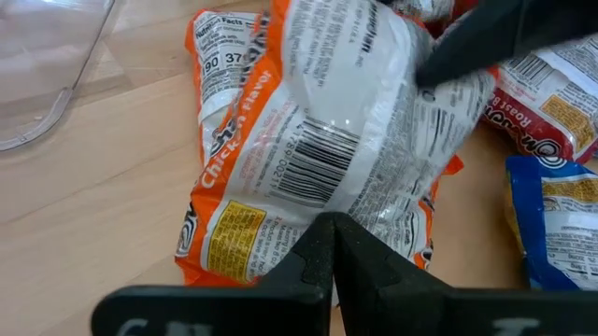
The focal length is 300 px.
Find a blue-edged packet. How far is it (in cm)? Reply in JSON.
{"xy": [553, 186], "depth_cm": 18.8}
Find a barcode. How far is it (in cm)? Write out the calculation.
Pixel: (314, 173)
Edge pixels: (297, 204), (334, 126)
Size in pixels = √((334 - 297)² + (204 - 126)²) = 86 px
Physical size ≈ 3.1 cm
Distance from the camera = focal length × physical size / size in pixels = 300 × 3.1 / 86 = 10.8 cm
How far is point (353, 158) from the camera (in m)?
0.105
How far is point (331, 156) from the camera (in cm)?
10.4
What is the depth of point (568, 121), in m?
0.211
